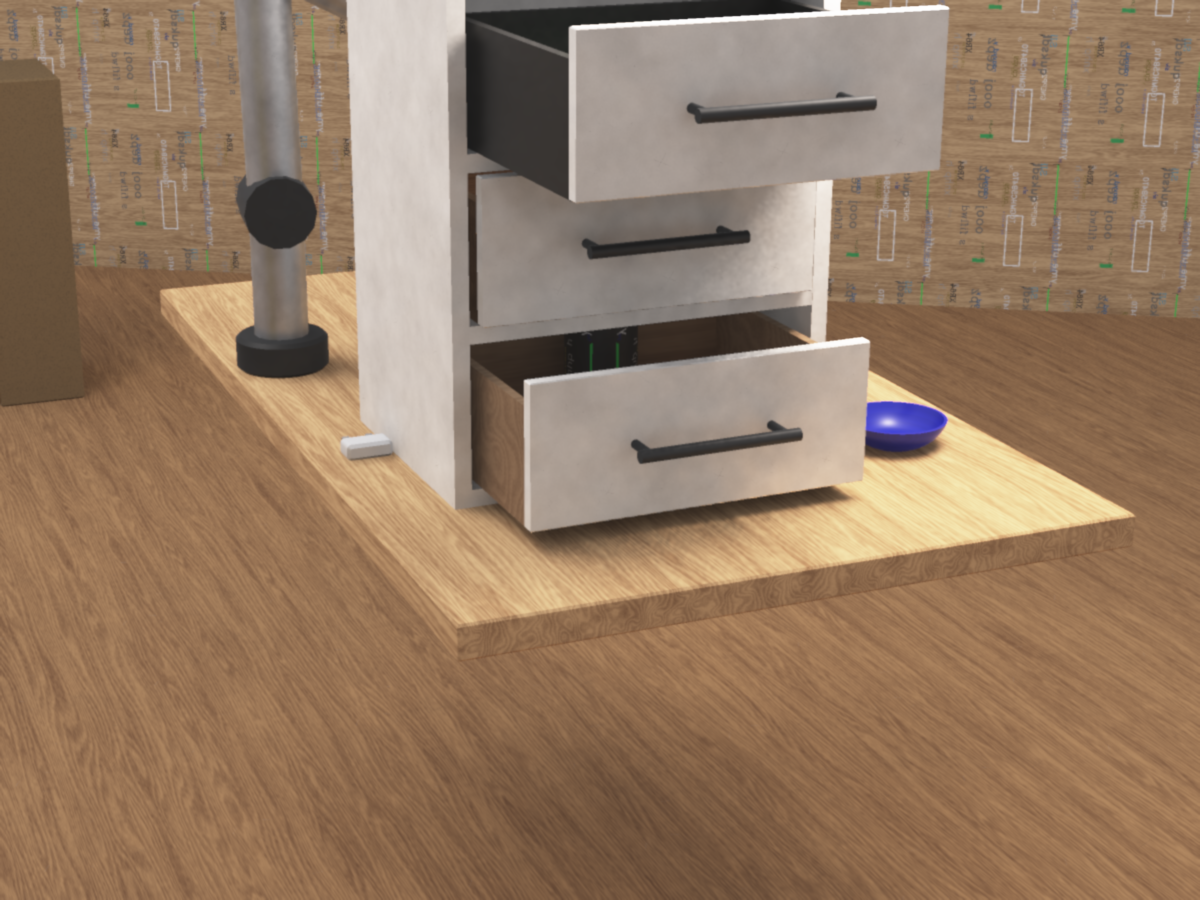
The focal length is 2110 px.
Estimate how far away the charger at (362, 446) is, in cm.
189.9
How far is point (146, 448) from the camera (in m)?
3.808
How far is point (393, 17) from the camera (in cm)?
174.0
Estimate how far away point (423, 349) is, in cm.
178.0
